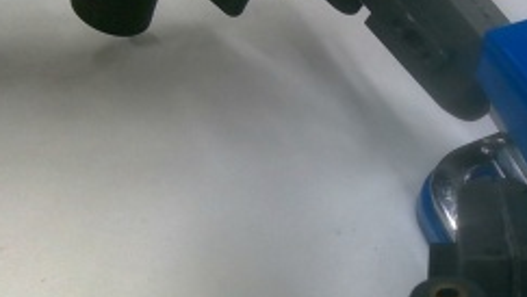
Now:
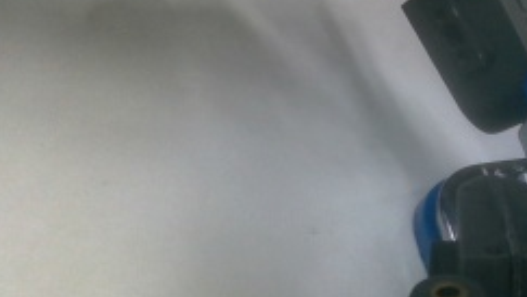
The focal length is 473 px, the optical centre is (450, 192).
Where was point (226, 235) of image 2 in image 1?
[248, 250]
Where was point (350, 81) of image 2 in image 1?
[341, 91]
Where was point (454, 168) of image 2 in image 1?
[445, 151]
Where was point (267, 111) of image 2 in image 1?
[269, 133]
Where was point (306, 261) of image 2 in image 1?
[324, 261]
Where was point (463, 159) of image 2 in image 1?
[452, 142]
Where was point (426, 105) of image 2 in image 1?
[416, 99]
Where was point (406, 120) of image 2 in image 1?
[399, 117]
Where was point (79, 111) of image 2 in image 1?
[102, 164]
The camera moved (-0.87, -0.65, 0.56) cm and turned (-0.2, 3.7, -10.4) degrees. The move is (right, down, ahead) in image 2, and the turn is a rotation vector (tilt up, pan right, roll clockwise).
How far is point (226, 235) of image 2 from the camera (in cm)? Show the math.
Match in image 1: (248, 250)
Lens distortion: small
Without the rotation = (248, 250) rotated by (0.2, -3.7, 10.4) degrees = (204, 209)
Disparity in y = 209 - 235 = -26 px
Pixels from centre = 209 - 192 = 17 px
Depth = (focal length * move down - pixels from centre * move ahead) / disparity = (473 * (-0.65) - 17 * 0.56) / (-26) = (-307.45 - 9.52) / (-26) = -316.97 / (-26) = 12.2 cm
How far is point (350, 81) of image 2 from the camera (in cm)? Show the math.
Match in image 1: (341, 91)
Lens distortion: small
Without the rotation = (341, 91) rotated by (0.2, -3.7, 10.4) degrees = (329, 67)
Disparity in x = 329 - 350 = -21 px
Pixels from centre = 329 - 450 = -121 px
Depth = (focal length * move right - pixels from centre * move ahead) / disparity = (473 * (-0.87) - (-121) * 0.56) / (-21) = (-411.51 - (-67.76)) / (-21) = -343.75 / (-21) = 16.4 cm
